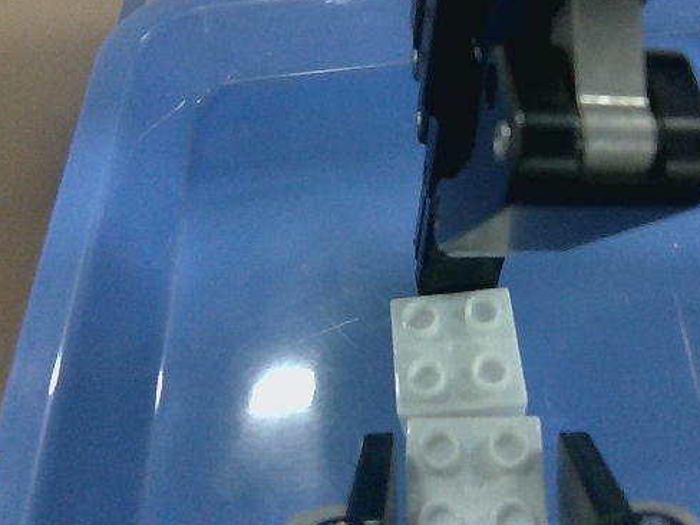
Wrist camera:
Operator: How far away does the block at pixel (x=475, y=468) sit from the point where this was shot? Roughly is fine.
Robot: 0.15 m
